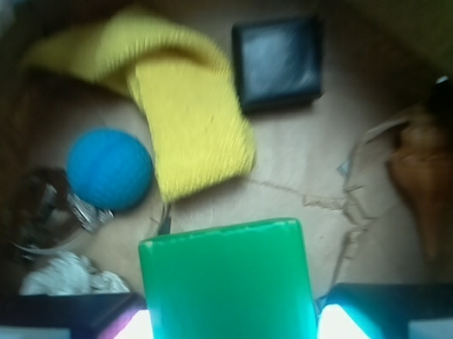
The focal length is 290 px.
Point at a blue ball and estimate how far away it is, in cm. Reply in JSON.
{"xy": [110, 167], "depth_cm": 12.6}
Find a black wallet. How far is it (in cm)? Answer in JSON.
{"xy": [277, 53], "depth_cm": 14.4}
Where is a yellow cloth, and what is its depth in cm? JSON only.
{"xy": [150, 59], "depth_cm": 13.9}
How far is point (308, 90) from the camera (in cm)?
15.0
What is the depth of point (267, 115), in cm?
17.1
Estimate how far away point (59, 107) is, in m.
0.164
